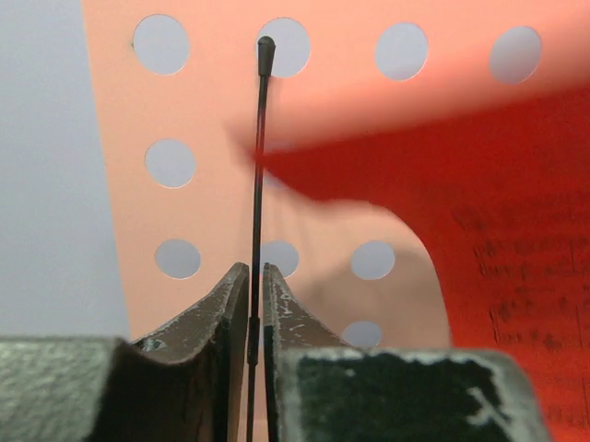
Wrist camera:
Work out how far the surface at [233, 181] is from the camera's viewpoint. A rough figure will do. ~7 in
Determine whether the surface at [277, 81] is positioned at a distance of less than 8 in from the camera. yes
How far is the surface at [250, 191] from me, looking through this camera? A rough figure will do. ~7 in
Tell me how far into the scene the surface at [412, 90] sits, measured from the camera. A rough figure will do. ~6 in
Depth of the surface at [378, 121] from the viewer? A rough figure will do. ~6 in
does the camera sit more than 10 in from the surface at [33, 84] no
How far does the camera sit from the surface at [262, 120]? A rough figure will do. ~6 in
